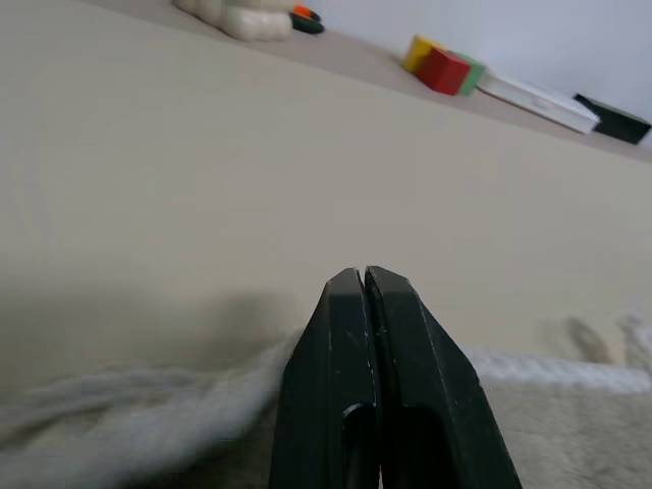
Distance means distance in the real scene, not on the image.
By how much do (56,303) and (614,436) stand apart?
15.9cm

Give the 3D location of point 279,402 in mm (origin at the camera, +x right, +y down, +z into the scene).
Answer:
(-7, 24, 60)

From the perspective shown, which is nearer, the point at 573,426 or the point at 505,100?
the point at 573,426

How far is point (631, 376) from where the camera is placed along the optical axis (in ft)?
0.47

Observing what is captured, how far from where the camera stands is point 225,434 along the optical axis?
0.07 meters

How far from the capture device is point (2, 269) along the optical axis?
102 mm

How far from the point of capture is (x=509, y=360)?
12.5cm

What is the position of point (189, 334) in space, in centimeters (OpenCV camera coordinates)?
(-3.4, 2.2, 9.9)

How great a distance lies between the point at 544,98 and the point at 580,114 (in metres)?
0.07

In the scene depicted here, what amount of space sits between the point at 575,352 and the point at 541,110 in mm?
566

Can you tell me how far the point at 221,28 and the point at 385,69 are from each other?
0.20 meters

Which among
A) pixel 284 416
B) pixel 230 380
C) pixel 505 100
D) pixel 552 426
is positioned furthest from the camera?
pixel 505 100

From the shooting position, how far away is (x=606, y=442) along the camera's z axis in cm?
11.4

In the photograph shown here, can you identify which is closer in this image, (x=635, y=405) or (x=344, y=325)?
(x=344, y=325)

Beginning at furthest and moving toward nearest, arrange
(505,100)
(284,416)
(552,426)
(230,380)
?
(505,100) > (552,426) > (230,380) > (284,416)

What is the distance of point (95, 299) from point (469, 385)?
92mm

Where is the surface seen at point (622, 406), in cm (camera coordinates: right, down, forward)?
(9.5, 5.1, 12.6)

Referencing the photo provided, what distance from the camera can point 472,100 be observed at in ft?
1.70

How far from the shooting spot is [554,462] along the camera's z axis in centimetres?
10.4

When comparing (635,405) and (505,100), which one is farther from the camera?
(505,100)

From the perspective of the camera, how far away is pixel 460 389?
62 mm

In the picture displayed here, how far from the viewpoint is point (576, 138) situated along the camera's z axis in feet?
1.94
